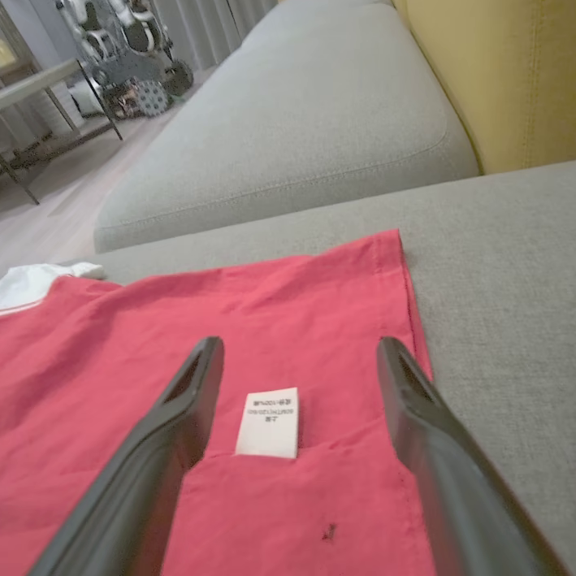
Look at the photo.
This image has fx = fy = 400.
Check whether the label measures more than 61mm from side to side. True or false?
false
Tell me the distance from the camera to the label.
183mm
